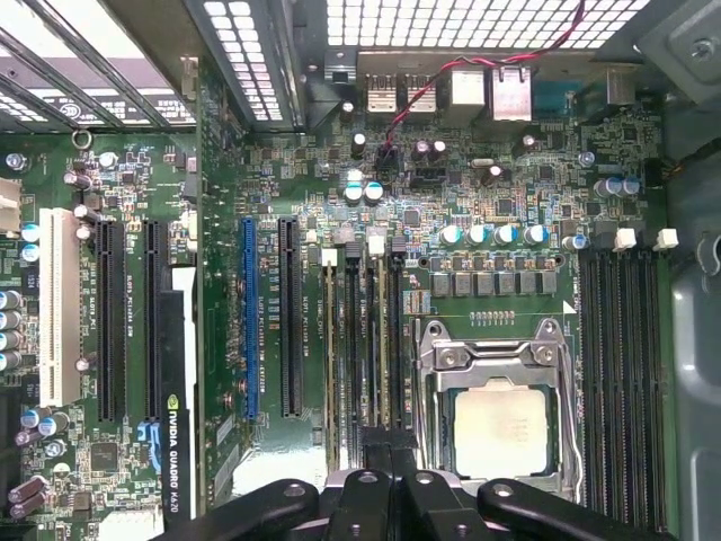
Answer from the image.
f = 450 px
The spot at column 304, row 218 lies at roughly 21.1cm from the camera.
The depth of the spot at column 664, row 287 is 21.8cm.
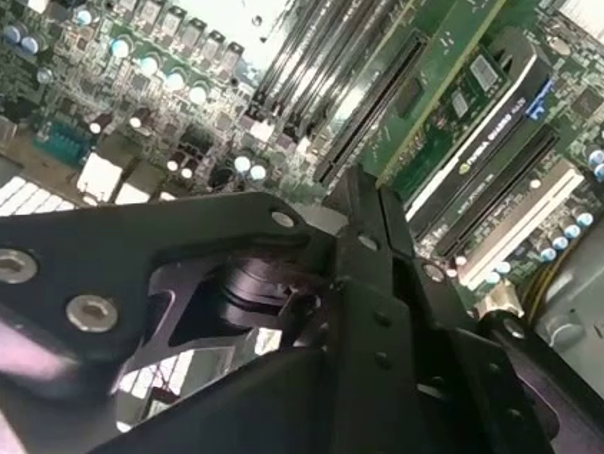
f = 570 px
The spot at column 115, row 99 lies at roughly 29.4cm from the camera.
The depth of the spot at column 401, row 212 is 15.6cm.
